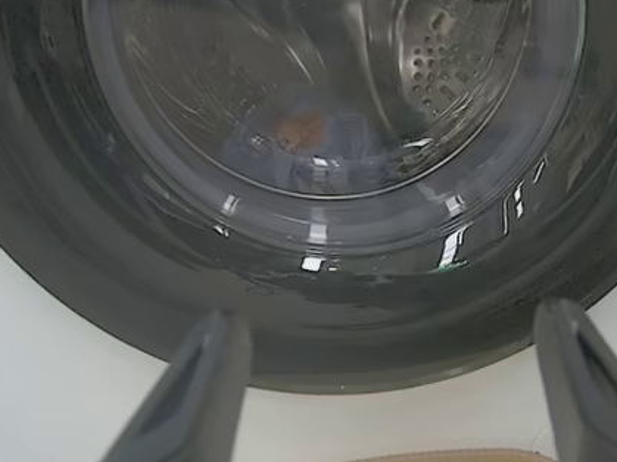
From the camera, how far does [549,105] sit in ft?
1.413

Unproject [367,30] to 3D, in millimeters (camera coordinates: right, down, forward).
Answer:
(35, -121, 428)

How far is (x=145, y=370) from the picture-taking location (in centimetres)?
51.6

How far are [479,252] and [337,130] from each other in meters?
0.119

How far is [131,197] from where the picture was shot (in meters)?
0.443

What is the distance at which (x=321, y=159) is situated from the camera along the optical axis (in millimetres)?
466

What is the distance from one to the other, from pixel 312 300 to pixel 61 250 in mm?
149

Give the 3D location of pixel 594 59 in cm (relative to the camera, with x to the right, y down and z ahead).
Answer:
(16.4, -9.9, 39.3)

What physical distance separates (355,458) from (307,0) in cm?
34.9

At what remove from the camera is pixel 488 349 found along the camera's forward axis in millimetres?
459

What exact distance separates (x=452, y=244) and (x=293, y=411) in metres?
0.183

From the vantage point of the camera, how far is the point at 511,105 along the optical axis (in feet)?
1.456

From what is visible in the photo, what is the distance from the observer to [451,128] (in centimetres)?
45.4

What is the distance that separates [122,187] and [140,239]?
0.032 meters

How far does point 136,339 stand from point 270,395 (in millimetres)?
117

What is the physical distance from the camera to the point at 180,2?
1.366 feet

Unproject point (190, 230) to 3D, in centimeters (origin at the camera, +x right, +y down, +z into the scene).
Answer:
(-7.1, -0.1, 45.7)

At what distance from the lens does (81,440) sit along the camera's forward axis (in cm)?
54.7
